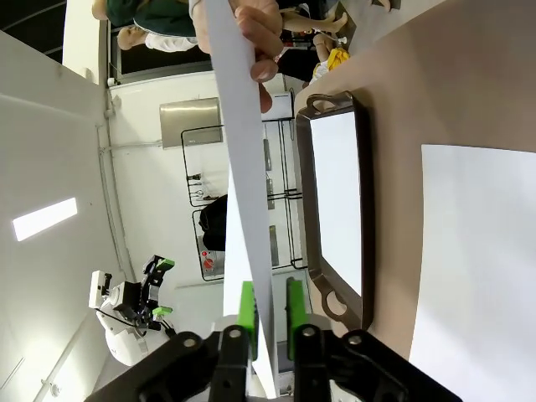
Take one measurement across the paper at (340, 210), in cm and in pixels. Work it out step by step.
Actual size: about 29.9 cm
Edges: (332, 115), (346, 281)
Apparent size = sqrt((346 - 332)^2 + (281 - 115)^2) = 167 px
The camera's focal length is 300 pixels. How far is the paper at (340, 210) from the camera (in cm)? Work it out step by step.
Distance = focal length * actual size / apparent size = 300 * 29.9 / 167 = 53.7 cm
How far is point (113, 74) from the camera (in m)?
3.66
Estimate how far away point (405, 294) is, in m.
0.35
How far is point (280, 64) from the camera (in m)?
2.57
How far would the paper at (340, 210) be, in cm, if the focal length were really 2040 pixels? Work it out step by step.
Distance = focal length * actual size / apparent size = 2040 * 29.9 / 167 = 365.2 cm
